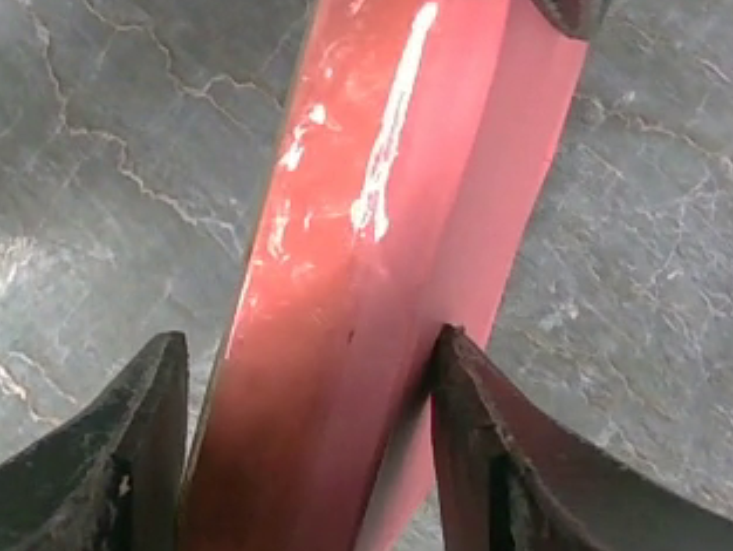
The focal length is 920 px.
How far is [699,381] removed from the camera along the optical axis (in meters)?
0.237

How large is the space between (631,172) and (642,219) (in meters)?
0.012

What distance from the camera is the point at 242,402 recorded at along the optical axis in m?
0.123

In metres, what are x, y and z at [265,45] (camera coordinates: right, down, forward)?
(-0.025, -0.057, 0.224)

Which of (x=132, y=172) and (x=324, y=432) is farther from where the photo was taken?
(x=132, y=172)

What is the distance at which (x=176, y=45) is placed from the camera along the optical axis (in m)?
0.221

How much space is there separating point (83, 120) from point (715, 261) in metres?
0.163

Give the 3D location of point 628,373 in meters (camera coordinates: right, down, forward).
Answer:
(0.066, 0.025, 0.235)

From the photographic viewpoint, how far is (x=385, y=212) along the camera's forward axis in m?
0.118

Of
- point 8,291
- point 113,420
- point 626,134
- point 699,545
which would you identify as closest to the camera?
point 699,545

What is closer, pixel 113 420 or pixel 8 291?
pixel 113 420

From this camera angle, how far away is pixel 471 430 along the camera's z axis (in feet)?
0.349

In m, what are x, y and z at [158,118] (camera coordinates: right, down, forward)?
(-0.051, -0.038, 0.220)

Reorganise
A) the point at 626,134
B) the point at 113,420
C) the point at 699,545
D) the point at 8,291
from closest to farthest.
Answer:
1. the point at 699,545
2. the point at 113,420
3. the point at 8,291
4. the point at 626,134

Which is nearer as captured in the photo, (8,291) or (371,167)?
(371,167)

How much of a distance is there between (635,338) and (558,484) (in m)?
0.155

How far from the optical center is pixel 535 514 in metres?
0.082

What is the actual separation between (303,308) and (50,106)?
127 millimetres

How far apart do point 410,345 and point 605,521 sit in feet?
0.162

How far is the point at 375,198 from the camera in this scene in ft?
0.387

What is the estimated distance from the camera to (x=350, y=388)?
12.1cm

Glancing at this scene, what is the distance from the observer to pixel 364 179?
11.8 centimetres
